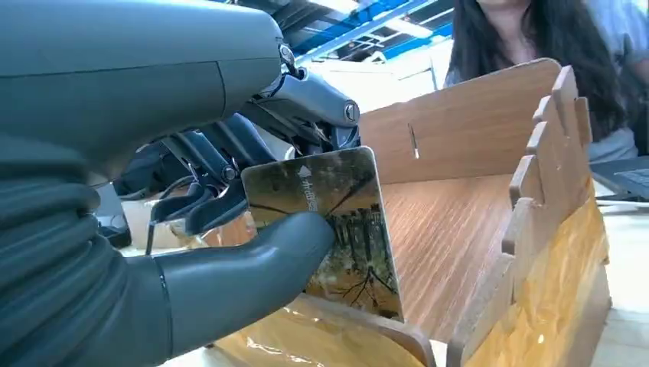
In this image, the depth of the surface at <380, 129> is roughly 29cm.
